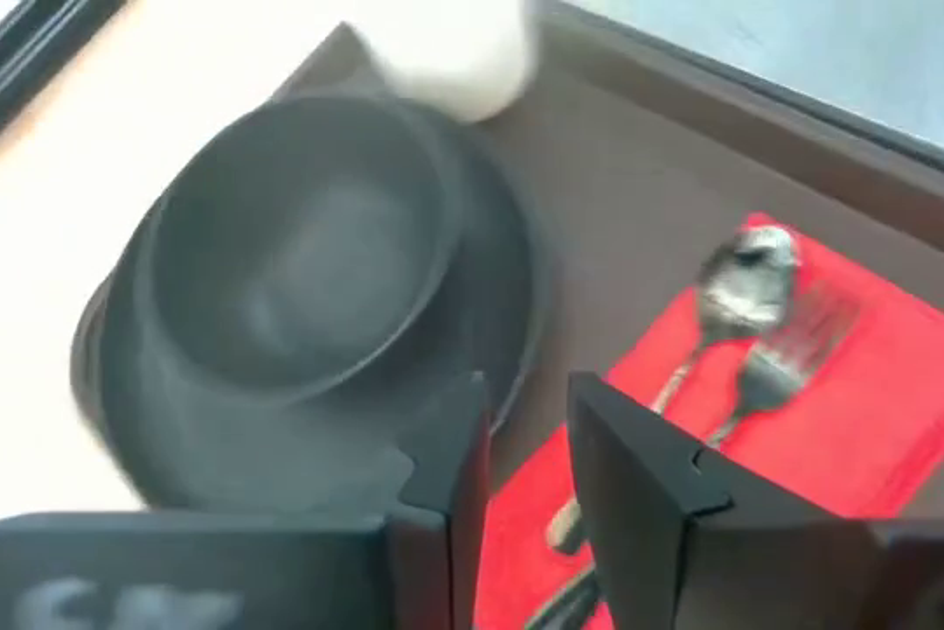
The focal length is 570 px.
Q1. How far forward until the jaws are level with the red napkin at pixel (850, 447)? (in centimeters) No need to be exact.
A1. 10 centimeters

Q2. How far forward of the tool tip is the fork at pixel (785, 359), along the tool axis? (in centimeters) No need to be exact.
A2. 13 centimeters

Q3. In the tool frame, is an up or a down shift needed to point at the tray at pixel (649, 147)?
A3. Up

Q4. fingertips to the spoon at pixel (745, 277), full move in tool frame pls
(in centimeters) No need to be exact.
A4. Right: 12 centimeters; down: 2 centimeters; forward: 16 centimeters

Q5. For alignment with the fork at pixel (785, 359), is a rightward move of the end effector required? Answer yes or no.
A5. Yes

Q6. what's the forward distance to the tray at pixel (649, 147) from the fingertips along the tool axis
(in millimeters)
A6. 215 millimeters

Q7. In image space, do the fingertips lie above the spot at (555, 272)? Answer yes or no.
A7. No

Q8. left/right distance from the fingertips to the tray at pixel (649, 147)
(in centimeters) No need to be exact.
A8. Right: 8 centimeters

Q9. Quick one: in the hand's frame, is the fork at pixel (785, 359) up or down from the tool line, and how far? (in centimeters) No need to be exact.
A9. Down: 5 centimeters

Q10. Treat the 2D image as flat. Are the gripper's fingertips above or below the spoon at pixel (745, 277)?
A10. Below

